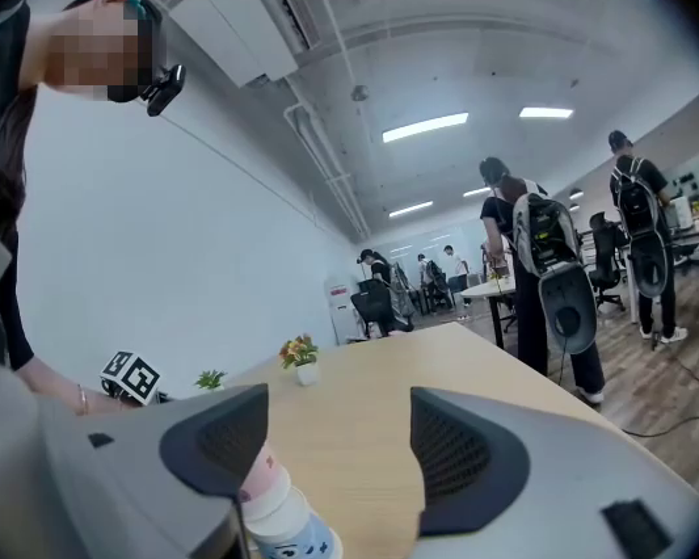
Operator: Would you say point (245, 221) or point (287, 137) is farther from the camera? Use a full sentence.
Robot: Of the pair point (245, 221) and point (287, 137), the one farther out is point (287, 137).
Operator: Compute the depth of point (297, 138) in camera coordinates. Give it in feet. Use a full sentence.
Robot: The depth of point (297, 138) is 8.5 feet.
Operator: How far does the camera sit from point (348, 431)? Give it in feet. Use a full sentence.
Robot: The image puts point (348, 431) at a depth of 1.0 feet.
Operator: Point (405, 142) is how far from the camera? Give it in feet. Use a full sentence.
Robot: Point (405, 142) has a depth from the camera of 11.3 feet.
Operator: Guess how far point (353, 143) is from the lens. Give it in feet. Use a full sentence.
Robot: From the lens, point (353, 143) is about 10.7 feet away.
